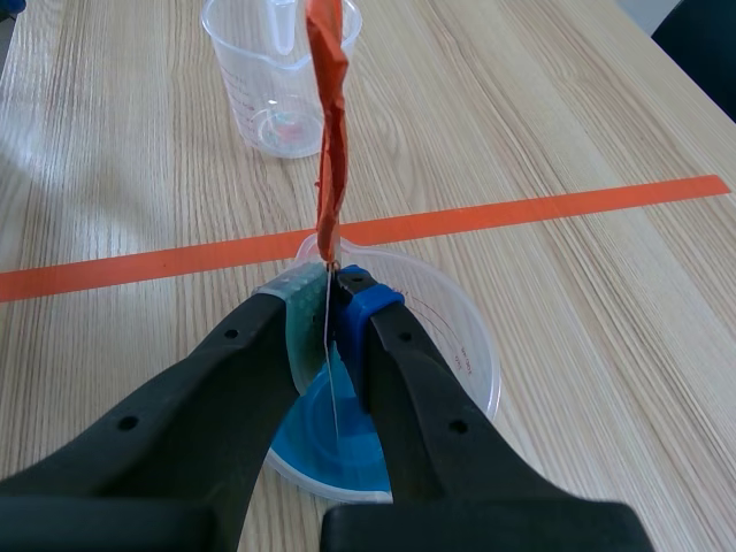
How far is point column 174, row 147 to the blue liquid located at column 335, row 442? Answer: Around 0.236 m.
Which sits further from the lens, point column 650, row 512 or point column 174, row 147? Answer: Point column 174, row 147, it's more distant.
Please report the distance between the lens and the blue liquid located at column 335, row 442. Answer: The depth is 0.213 m.
